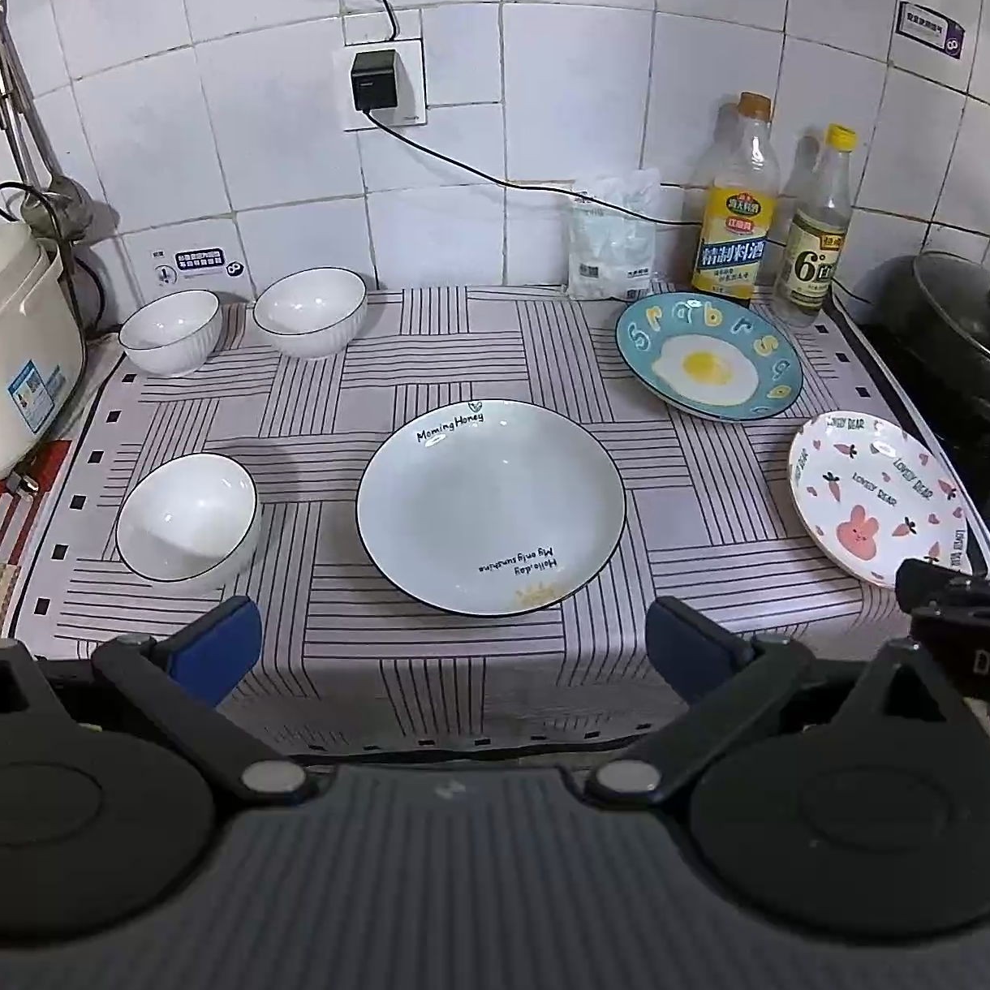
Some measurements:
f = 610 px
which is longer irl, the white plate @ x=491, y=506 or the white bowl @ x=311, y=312 white plate
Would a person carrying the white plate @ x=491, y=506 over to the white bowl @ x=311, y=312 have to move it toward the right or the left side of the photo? left
